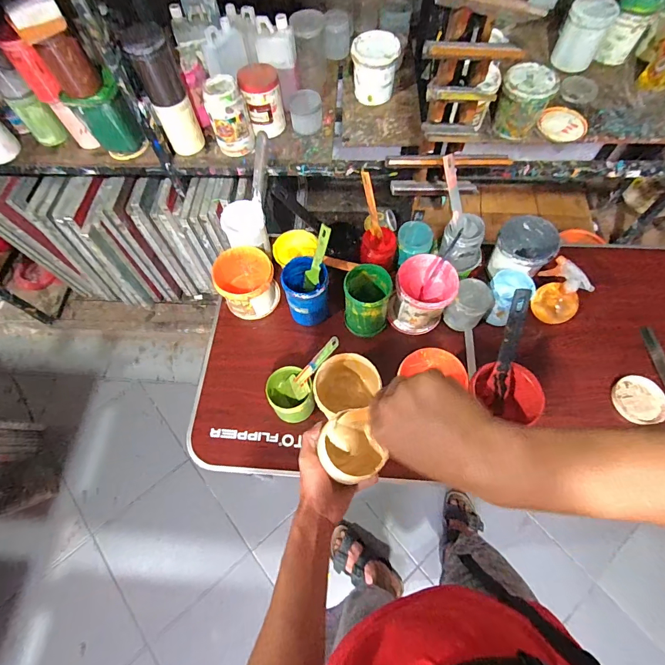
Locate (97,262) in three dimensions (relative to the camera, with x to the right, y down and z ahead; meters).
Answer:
(-0.826, -0.245, 1.324)

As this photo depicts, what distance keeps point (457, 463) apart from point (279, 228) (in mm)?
1320

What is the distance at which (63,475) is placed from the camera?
4.713ft

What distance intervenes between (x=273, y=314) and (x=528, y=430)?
0.722 meters

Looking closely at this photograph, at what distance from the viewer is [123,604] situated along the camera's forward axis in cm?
122.1

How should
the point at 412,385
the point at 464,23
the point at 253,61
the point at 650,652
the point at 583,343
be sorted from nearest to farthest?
the point at 412,385 → the point at 464,23 → the point at 583,343 → the point at 253,61 → the point at 650,652

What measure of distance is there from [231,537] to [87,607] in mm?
481

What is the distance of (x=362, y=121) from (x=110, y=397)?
140.3cm

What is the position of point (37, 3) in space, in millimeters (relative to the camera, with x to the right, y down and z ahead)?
(-585, -652, 745)

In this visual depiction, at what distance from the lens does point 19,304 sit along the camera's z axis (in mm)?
1451

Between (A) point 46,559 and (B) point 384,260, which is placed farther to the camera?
(A) point 46,559

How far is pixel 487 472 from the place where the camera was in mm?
255

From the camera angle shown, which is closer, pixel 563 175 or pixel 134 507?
pixel 563 175

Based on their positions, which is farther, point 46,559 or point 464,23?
point 46,559

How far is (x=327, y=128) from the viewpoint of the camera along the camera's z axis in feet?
3.475

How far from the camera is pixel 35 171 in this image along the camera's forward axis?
3.580 feet

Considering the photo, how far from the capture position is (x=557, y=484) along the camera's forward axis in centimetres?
23.7

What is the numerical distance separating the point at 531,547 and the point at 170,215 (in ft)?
5.228

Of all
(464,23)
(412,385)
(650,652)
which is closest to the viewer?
(412,385)

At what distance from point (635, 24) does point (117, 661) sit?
92.53 inches

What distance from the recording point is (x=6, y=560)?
4.220 ft

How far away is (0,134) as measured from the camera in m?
1.010

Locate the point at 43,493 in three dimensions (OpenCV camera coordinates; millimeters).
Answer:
(-1069, 594, 1390)
